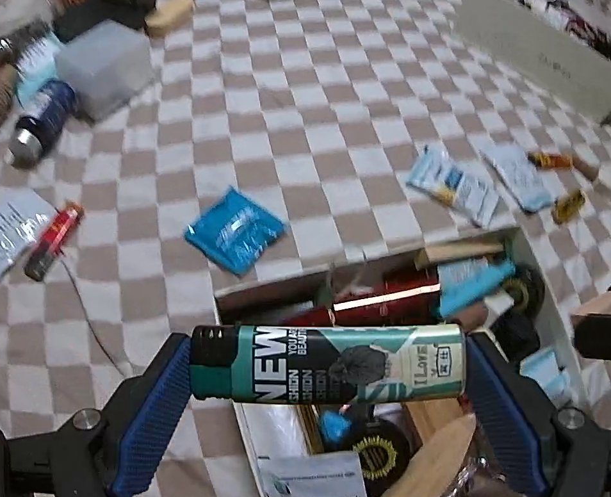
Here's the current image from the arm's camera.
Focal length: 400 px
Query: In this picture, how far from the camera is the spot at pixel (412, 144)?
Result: 42.0 cm
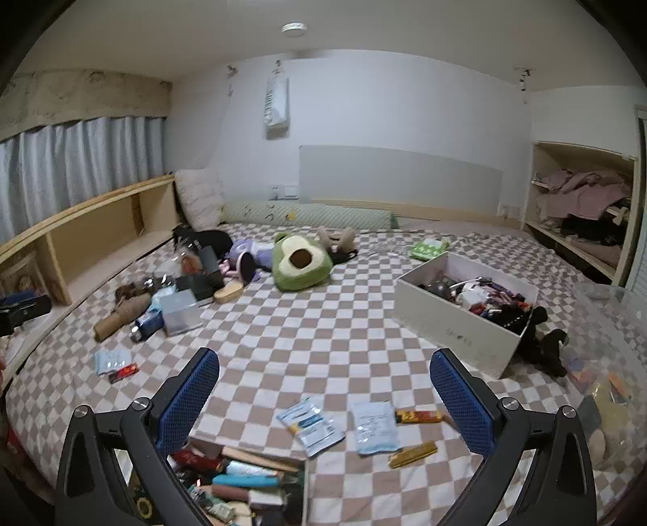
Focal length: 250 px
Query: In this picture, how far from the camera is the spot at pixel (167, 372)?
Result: 41.4 cm
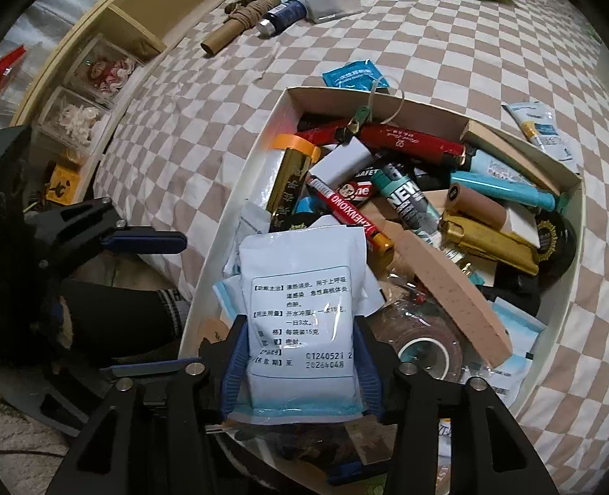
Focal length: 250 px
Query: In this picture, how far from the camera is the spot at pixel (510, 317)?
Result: 11.2 cm
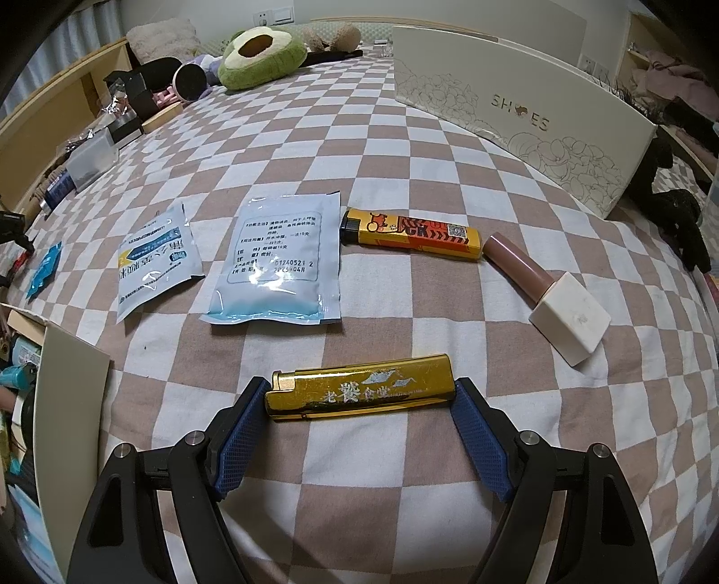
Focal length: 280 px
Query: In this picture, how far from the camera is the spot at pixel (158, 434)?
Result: 9.6 cm
